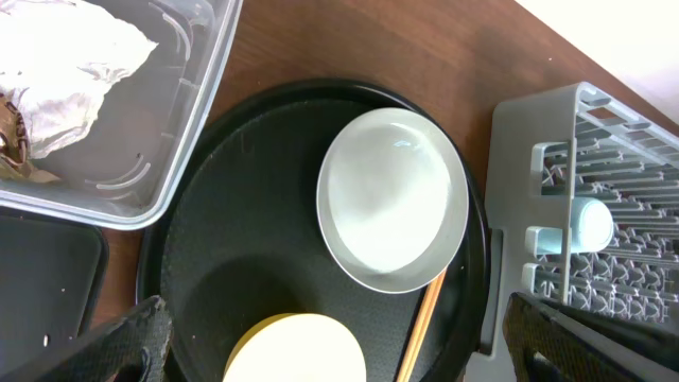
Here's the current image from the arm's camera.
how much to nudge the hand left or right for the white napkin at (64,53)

0.18 metres left

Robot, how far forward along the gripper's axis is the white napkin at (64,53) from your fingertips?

0.17 metres

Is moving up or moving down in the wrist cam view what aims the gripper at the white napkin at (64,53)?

up

